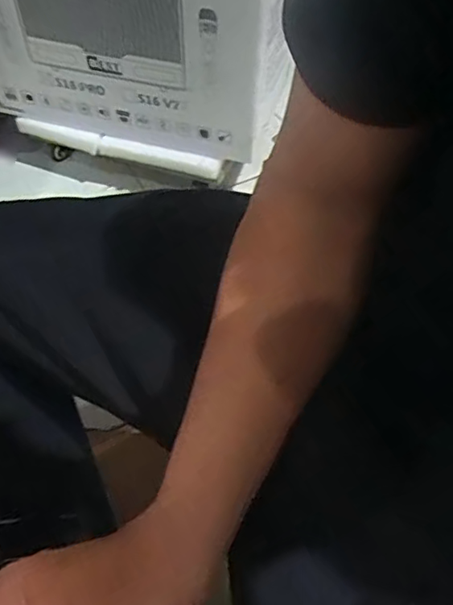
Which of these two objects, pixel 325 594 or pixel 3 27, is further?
pixel 3 27

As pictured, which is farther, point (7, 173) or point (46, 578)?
point (7, 173)

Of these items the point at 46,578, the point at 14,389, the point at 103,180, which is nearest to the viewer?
the point at 46,578

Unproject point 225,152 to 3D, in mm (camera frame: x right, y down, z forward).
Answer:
(-1, -284, 998)

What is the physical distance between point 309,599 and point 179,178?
86.3 centimetres

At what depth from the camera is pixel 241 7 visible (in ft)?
2.602

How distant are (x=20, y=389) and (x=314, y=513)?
24.3 centimetres

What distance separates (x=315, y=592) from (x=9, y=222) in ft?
1.196

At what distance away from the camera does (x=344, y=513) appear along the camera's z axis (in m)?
0.341

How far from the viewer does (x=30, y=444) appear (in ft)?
1.342

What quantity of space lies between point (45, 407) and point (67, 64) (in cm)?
75.0

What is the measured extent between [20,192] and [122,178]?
0.781 ft

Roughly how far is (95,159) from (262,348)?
2.986 ft

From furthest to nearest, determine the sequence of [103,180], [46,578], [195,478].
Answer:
1. [103,180]
2. [195,478]
3. [46,578]

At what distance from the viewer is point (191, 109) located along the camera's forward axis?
953 mm

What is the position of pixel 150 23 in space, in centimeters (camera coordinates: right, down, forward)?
(-12.5, -45.7, 85.4)

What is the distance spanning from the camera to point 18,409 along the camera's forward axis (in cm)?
42.2

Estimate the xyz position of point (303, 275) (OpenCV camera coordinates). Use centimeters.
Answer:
(4.4, -1.6, 30.6)

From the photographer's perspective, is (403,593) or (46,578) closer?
(46,578)

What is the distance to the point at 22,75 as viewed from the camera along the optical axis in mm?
990

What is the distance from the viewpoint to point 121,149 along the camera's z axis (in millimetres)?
1059

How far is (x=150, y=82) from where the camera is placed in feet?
3.055

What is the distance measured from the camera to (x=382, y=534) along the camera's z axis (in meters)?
0.332
